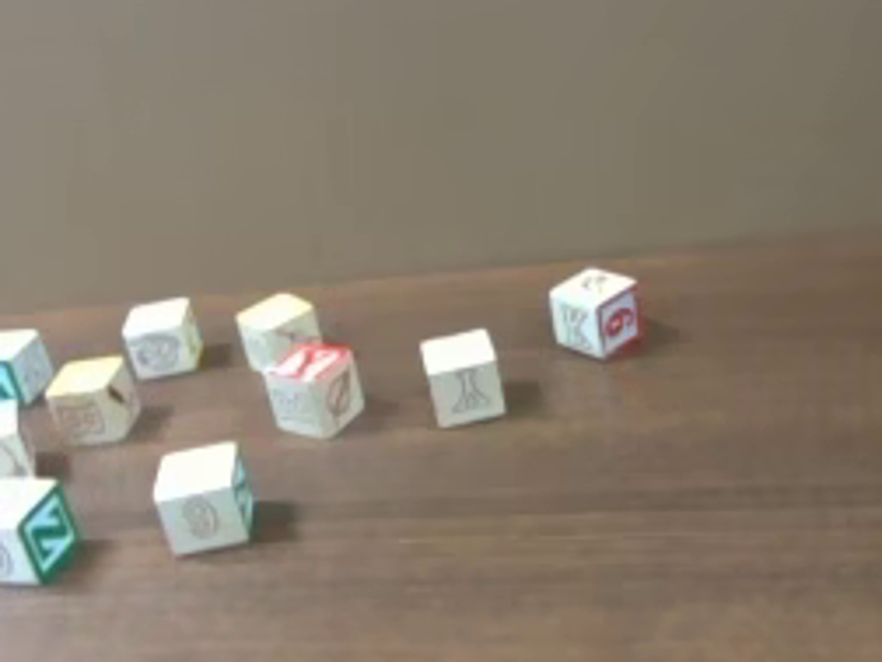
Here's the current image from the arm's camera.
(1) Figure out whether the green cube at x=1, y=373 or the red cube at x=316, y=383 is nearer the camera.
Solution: red cube
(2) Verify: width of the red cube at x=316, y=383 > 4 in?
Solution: No
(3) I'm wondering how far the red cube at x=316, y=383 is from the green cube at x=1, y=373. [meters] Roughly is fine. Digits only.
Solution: 0.19
